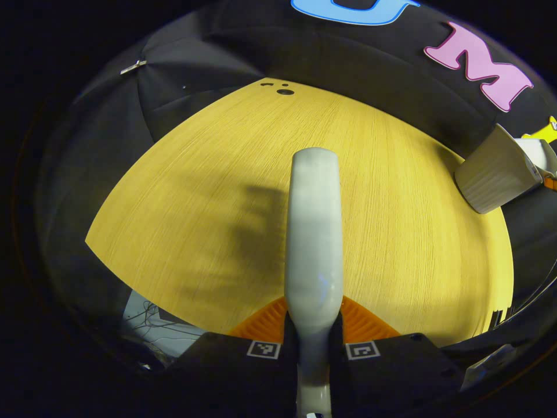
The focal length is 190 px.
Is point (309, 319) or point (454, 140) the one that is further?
point (454, 140)

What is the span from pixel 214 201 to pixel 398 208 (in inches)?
10.28

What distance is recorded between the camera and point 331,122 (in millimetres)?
335

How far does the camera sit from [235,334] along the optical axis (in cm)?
8.1

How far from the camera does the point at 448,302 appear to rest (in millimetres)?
159

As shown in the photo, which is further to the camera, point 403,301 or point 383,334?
point 403,301

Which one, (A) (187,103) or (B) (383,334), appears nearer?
(B) (383,334)

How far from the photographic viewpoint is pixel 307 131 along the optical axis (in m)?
0.305

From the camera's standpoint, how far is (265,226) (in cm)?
20.7

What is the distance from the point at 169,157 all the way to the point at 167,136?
7.4 cm

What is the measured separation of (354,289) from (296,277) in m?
0.118

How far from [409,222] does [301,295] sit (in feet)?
0.752

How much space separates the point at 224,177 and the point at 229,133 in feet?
0.357

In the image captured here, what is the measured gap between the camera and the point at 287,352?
0.211 ft

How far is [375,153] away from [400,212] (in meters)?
0.144

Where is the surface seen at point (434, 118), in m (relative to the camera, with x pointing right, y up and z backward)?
(0.412, 0.297, -0.314)

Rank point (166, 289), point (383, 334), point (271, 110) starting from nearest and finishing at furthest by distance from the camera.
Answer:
point (383, 334), point (166, 289), point (271, 110)

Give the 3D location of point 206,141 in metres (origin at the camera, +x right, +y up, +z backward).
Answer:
(-0.122, 0.123, -0.270)

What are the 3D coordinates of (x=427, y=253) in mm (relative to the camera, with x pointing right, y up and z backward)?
(218, -77, -202)

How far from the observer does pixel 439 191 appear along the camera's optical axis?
0.919ft

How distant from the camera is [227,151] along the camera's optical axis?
262 millimetres

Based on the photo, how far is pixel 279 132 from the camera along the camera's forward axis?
294mm

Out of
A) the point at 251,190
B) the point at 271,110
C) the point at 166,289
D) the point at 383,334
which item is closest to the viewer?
the point at 383,334
